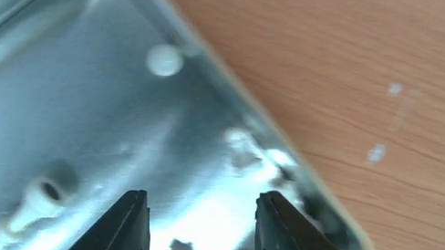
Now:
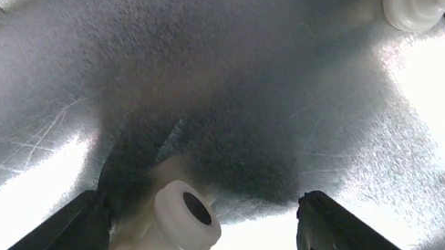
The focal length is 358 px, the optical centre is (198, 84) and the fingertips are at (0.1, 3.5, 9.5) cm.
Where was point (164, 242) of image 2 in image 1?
[29, 210]
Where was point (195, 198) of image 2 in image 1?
[49, 184]
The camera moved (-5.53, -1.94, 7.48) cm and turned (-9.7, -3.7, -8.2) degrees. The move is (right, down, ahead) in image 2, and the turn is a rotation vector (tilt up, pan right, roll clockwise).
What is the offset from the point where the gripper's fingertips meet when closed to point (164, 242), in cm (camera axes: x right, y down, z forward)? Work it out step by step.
Match in image 1: (29, 210)
Lens distortion: small
With the camera's turn undone = (29, 210) rotated by (9.7, 3.7, 8.2) degrees = (51, 121)
Shift in y = 121 − 242 = -121 px
Pixels from centre = 121 − 84 = 37 px
Depth = (focal length × move down − pixels from centre × move ahead) / shift = (358 × (-1.94) − 37 × 7.48) / (-121) = (-694.52 − 276.76) / (-121) = -971.28 / (-121) = 8.0 cm
Right of the camera = (x − centre x) × depth / focal length = (164 − 198) × 8.0 / 358 = -0.8 cm
Down from the camera = (y − centre y) × depth / focal length = (242 − 84) × 8.0 / 358 = 3.5 cm
Offset = (right, down, depth) − fingertips = (-0.8, 3.5, 8.0) − (0.1, 3.5, 9.5) = (-0.9, 0.0, -1.5) cm
Would closing now pinch that exact spot? yes
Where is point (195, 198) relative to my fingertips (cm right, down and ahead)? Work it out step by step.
Match in image 1: (49, 184)
Lens distortion: small
With the camera's turn undone = (49, 184) rotated by (9.7, 3.7, 8.2) degrees = (71, 100)
Shift in x = 71 − 195 = -124 px
Pixels from centre = 71 − 198 = -127 px
Depth = (focal length × move right − pixels from centre × move ahead) / shift = (358 × (-5.53) − (-127) × 7.48) / (-124) = (-1979.74 − (-949.96)) / (-124) = -1029.78 / (-124) = 8.3 cm
Right of the camera = (x − centre x) × depth / focal length = (195 − 198) × 8.3 / 358 = -0.1 cm
Down from the camera = (y − centre y) × depth / focal length = (198 − 84) × 8.3 / 358 = 2.6 cm
Offset = (right, down, depth) − fingertips = (-0.1, 2.6, 8.3) − (0.1, 3.5, 9.5) = (-0.2, -0.9, -1.2) cm
Would closing now pinch that exact spot? maybe
